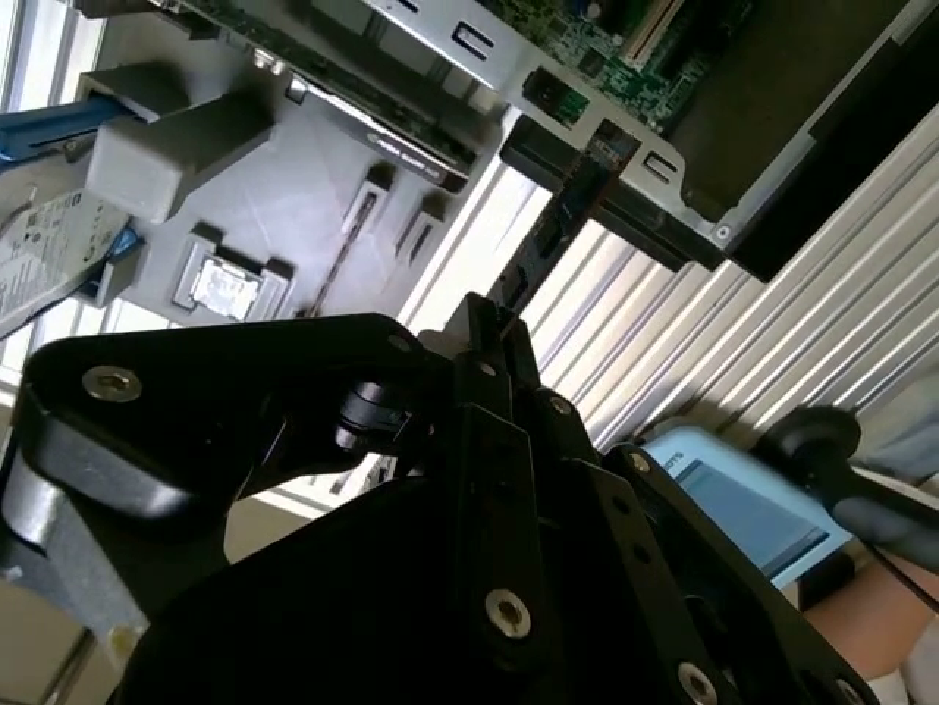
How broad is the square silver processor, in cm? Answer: 3.7 centimeters.
